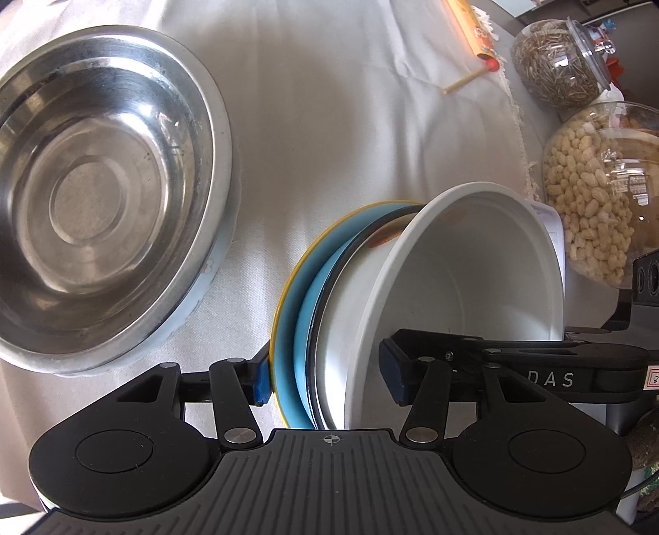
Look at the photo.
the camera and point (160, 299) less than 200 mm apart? Yes
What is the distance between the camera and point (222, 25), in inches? Approximately 6.8 in.
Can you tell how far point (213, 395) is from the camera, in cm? Somewhere near 7.6 cm.
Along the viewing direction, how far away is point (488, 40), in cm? Looks like 29.2 cm.
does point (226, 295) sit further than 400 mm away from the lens No
